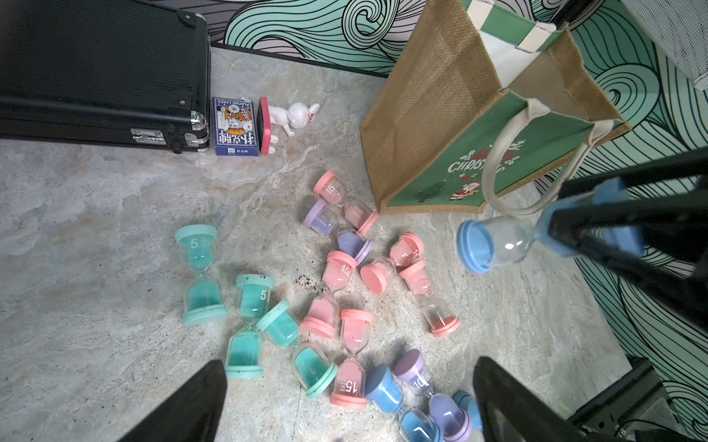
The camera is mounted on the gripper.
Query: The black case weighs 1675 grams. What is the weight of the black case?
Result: The black case weighs 1675 grams.
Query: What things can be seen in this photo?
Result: There are teal, pink, purple and blue hourglasses, a Christmas bag, a black case, a small blue box, a white rabbit figure and a black gripper.
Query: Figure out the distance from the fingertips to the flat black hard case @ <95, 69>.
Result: 420 millimetres
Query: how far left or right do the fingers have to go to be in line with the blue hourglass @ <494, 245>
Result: 120 millimetres to the right
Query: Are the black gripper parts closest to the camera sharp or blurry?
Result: They look blurry.
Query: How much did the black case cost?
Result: Can't tell from the photo.
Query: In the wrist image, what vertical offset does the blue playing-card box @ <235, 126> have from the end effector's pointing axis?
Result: 44 millimetres up
